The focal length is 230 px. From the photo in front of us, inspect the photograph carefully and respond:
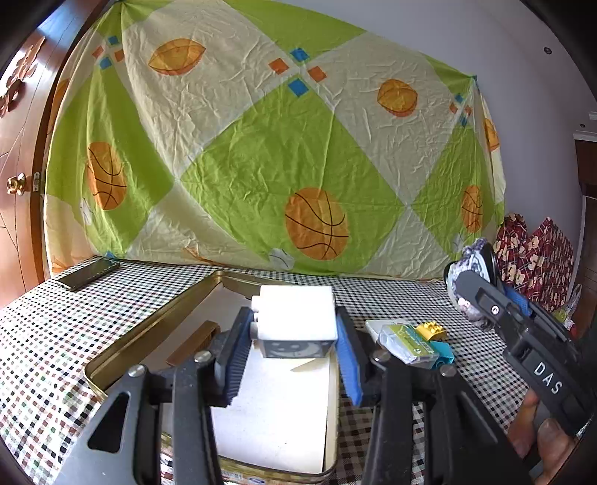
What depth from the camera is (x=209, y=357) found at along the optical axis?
0.07 metres

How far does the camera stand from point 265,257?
51.7 centimetres

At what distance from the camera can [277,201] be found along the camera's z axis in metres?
0.46

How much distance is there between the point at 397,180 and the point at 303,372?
48.4 cm

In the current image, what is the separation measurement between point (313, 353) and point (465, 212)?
0.73m

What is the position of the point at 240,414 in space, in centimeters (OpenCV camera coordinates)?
(-4.4, 13.6, 15.7)

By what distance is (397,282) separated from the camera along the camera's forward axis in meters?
0.57

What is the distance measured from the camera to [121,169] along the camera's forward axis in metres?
0.38

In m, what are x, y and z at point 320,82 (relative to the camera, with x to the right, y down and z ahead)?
(0.064, -0.389, 0.404)

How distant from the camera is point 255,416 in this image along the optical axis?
0.521 feet

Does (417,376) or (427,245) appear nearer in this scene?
(417,376)

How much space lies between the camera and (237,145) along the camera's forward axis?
1.361ft

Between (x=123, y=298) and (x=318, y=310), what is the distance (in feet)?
1.16

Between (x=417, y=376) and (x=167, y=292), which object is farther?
(x=167, y=292)

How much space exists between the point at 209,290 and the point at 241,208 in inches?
7.61

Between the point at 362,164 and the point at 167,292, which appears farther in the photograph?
the point at 362,164

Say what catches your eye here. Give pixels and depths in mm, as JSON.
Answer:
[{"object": "yellow brick", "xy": [433, 330], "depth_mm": 270}, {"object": "brown bar", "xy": [194, 343], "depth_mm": 207}, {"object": "open gold tin", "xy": [149, 328], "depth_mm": 200}, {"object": "pale cream slab", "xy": [284, 410], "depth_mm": 171}]

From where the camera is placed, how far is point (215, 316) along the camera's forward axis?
299 millimetres
